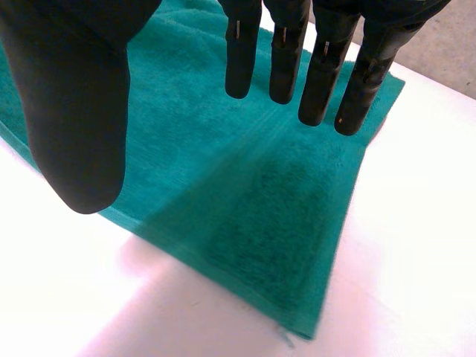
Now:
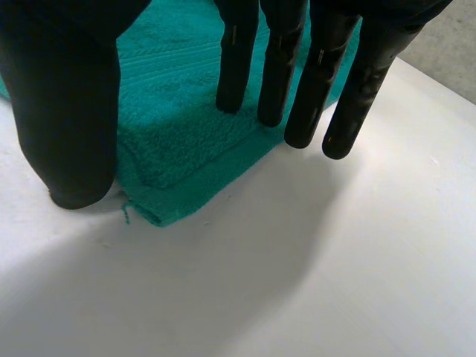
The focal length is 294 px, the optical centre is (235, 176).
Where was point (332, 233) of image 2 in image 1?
[373, 264]
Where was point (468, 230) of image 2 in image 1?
[469, 235]
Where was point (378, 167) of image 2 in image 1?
[393, 194]
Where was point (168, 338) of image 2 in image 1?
out of view
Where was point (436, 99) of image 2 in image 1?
[427, 100]
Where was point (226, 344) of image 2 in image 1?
out of view
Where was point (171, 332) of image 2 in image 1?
out of view
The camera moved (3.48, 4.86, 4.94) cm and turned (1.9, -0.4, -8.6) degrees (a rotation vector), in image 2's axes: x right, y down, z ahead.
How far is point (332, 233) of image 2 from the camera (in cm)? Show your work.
In image 1: (373, 264)
Lens distortion: small
Corrected for the turn = (373, 264) rotated by (-1.9, 0.4, 8.6) degrees = (361, 295)
Parallax in y = 295 − 233 = 62 px
Pixels from centre = 295 − 176 = 119 px
Depth = (focal length × move down − pixels from centre × move ahead) ÷ parallax = (294 × 4.86 − 119 × 4.94) ÷ 62 = (1428.84 − 587.86) ÷ 62 = 840.98 ÷ 62 = 13.6 cm
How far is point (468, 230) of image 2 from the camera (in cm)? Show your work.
In image 1: (469, 235)
Lens distortion: small
Corrected for the turn = (469, 235) rotated by (-1.9, 0.4, 8.6) degrees = (462, 281)
Parallax in y = 281 − 230 = 51 px
Pixels from centre = 281 − 176 = 105 px
Depth = (focal length × move down − pixels from centre × move ahead) ÷ parallax = (294 × 4.86 − 105 × 4.94) ÷ 51 = (1428.84 − 518.7) ÷ 51 = 910.14 ÷ 51 = 17.8 cm
